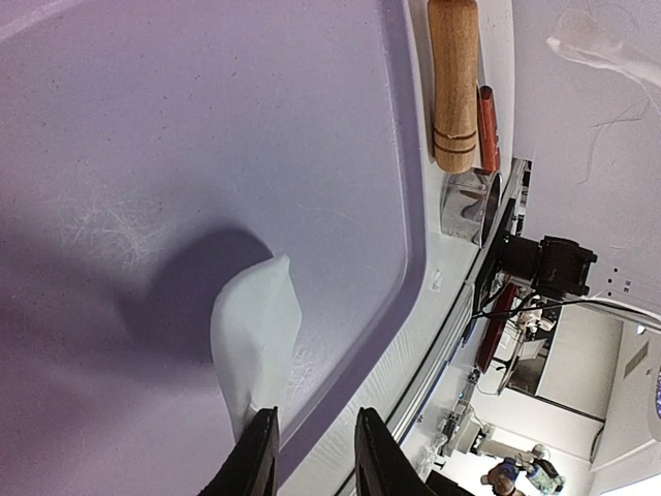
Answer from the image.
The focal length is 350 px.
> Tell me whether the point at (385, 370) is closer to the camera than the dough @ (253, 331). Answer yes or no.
No.
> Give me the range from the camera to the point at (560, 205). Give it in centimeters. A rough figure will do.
Around 56 centimeters.
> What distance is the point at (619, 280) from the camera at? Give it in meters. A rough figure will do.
Around 0.36 meters.
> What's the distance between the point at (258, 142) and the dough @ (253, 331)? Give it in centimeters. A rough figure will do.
Around 6 centimeters.
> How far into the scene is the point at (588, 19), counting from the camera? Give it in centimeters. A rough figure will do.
Around 32 centimeters.
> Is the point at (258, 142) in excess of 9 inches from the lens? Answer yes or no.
No.
